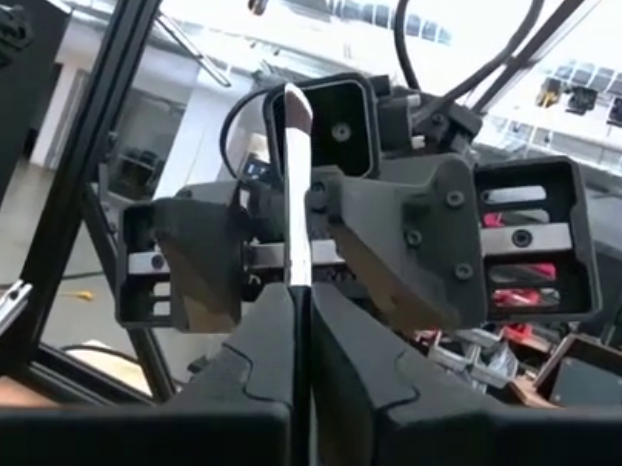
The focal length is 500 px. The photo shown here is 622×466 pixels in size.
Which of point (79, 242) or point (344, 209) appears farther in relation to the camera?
point (79, 242)

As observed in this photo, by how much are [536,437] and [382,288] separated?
113 mm

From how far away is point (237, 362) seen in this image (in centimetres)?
6.9

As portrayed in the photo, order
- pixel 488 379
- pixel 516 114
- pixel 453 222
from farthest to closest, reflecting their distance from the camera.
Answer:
1. pixel 516 114
2. pixel 488 379
3. pixel 453 222

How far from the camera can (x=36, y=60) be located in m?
2.801

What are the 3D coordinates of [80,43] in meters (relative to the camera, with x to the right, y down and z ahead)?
(-2.188, -1.806, 4.447)

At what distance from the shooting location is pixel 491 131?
4.428 meters

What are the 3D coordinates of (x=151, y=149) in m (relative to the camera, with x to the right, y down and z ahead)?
(-1.584, -0.826, 4.774)

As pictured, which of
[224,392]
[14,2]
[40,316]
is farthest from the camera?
[14,2]

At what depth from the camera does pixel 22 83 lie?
2734 millimetres

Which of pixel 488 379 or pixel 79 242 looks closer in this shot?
pixel 79 242

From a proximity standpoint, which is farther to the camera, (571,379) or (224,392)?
(571,379)

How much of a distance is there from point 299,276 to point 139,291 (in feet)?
0.423

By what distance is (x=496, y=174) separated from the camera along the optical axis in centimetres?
19.7

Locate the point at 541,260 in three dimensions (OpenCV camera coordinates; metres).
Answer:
(0.081, 0.010, 0.188)

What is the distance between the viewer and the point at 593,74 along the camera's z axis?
384.2 cm

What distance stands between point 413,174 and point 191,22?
4930 millimetres

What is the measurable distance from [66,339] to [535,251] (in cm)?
62.0

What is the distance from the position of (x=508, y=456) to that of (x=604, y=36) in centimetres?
422.7

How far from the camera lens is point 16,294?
50.5 cm

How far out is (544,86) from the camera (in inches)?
162.69

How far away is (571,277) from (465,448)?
164mm

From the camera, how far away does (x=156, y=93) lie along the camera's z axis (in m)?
4.778
